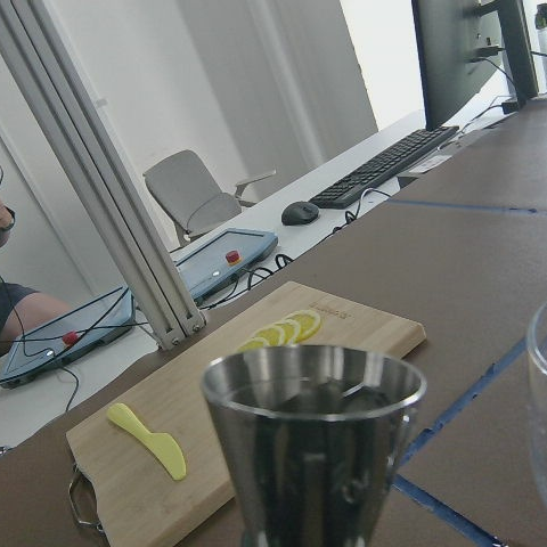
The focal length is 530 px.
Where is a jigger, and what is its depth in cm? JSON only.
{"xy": [312, 421], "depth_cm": 15.5}
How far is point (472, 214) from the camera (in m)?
0.706
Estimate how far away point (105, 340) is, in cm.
106.8
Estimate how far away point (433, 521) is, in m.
0.344
